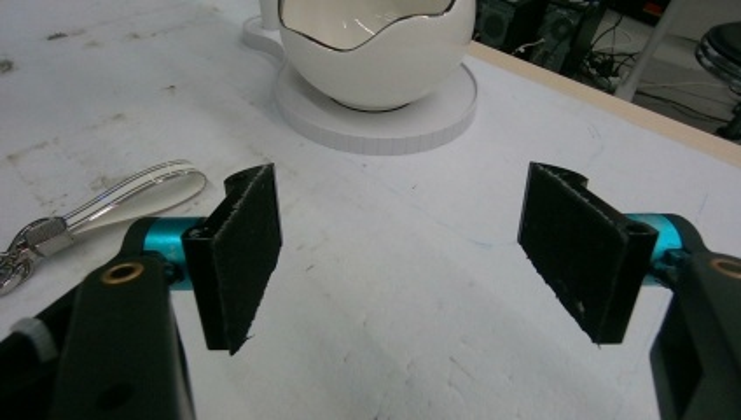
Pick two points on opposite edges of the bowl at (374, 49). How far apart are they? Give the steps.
True span ≈ 11.7 cm
Opposite edges: (287, 56), (462, 56)
Apparent span = 462 - 287 = 175 px
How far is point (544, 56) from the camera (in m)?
1.517
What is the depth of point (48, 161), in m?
0.252
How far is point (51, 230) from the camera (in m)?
0.191
